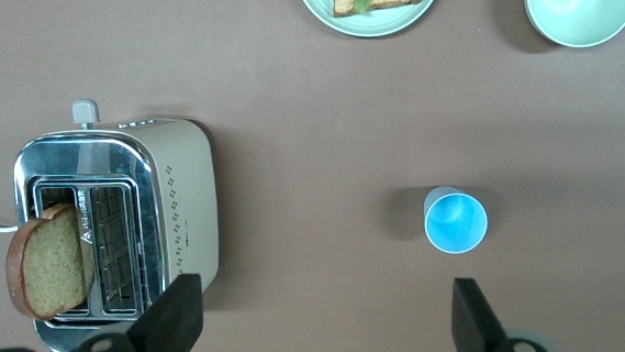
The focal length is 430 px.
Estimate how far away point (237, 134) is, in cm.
60.4
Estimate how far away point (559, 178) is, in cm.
59.9
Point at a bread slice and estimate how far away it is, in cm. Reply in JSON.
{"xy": [45, 259], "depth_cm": 42.0}
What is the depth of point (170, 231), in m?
0.46
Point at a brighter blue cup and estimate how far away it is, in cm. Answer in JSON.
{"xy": [455, 217], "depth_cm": 59.2}
